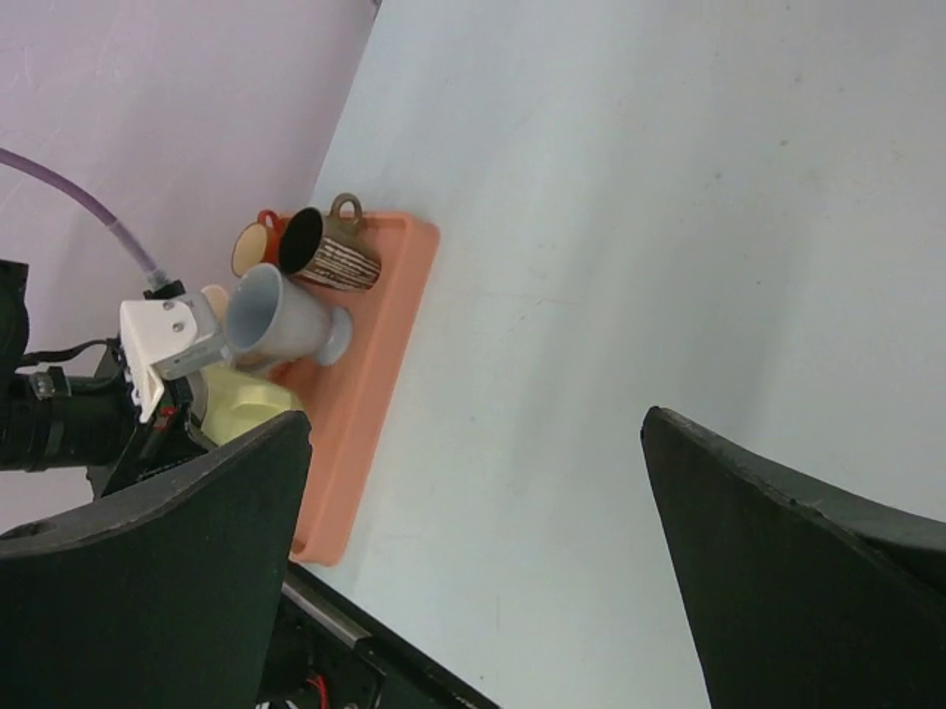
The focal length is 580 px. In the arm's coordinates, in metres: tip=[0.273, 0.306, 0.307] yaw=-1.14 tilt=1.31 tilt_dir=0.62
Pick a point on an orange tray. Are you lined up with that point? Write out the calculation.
Orange tray: pixel (346, 395)
Where the gripper would land if lowered straight down: (733, 513)
Offset right in the picture ≈ -0.335 m
Offset up in the picture ≈ 0.130 m
Picture right, in the arm's axes = (cos(yaw), sin(yaw)) = (cos(-1.14), sin(-1.14)) = (0.418, -0.909)
Picture up, in the arm's axes = (-sin(yaw), cos(yaw)) = (0.909, 0.418)
Move = offset right × picture right + offset up × picture up = -0.335 × (0.418, -0.909) + 0.130 × (0.909, 0.418) = (-0.022, 0.359) m
New position = tip + move = (0.273, 0.306) + (-0.022, 0.359) = (0.251, 0.665) m
Distance to move = √((-0.022)² + 0.359²) = 0.360 m
Lined up (within 0.02 m)? 0.360 ≥ 0.02, so no
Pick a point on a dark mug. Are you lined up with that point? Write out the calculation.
Dark mug: pixel (322, 250)
Where the gripper would land if lowered straight down: (733, 513)
Offset right in the picture ≈ -0.284 m
Offset up in the picture ≈ 0.234 m
Picture right, in the arm's axes = (cos(yaw), sin(yaw)) = (cos(-1.14), sin(-1.14)) = (0.418, -0.909)
Picture up, in the arm's axes = (-sin(yaw), cos(yaw)) = (0.909, 0.418)
Move = offset right × picture right + offset up × picture up = -0.284 × (0.418, -0.909) + 0.234 × (0.909, 0.418) = (0.094, 0.356) m
New position = tip + move = (0.273, 0.306) + (0.094, 0.356) = (0.367, 0.662) m
Distance to move = √(0.094² + 0.356²) = 0.368 m
Lined up (within 0.02 m)? 0.368 ≥ 0.02, so no
